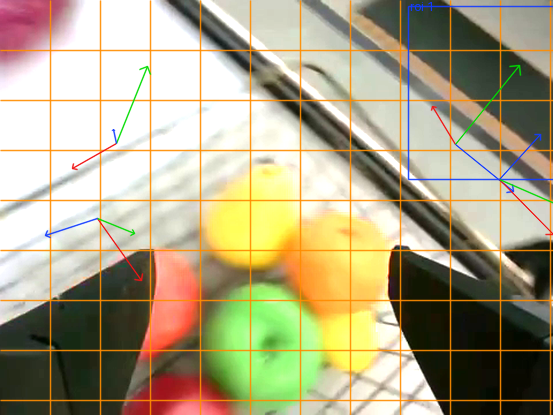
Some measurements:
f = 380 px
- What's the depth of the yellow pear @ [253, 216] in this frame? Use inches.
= 10.2
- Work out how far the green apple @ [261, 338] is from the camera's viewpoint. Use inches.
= 9.2
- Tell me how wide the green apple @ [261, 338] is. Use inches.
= 3.0
